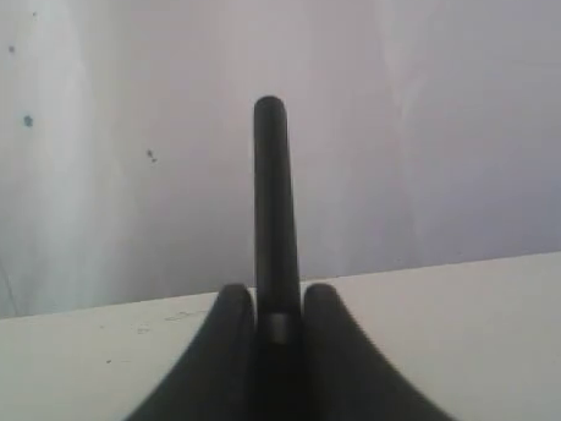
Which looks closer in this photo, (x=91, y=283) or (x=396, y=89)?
(x=396, y=89)

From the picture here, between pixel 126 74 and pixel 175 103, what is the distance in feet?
0.16

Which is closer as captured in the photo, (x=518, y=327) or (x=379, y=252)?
(x=518, y=327)

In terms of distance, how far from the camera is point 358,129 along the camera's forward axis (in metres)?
0.51

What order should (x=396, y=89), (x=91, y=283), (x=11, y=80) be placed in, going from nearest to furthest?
(x=396, y=89) → (x=11, y=80) → (x=91, y=283)

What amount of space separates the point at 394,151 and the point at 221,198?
15.8 centimetres

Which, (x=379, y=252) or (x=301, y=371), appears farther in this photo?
(x=379, y=252)

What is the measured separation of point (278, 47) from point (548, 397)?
0.31 m

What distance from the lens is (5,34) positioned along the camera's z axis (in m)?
0.51

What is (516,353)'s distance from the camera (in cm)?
35.5

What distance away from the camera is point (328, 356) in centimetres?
9.1

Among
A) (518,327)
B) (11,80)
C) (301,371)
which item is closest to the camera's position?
(301,371)

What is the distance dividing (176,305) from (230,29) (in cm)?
22.4

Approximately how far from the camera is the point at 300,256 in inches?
22.14

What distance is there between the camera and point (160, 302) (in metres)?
0.48

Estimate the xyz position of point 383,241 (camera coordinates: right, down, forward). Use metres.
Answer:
(0.092, 0.028, 0.548)

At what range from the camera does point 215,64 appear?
49.3 cm

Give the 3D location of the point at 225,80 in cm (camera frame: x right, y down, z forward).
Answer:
(-4.6, -10.9, 49.8)

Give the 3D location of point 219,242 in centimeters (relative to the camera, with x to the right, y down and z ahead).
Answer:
(-5.7, 3.0, 56.2)

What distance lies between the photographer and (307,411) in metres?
0.11

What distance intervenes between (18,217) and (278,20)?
0.32 meters

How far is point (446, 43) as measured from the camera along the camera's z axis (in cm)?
47.1

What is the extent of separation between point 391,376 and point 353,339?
0.036ft
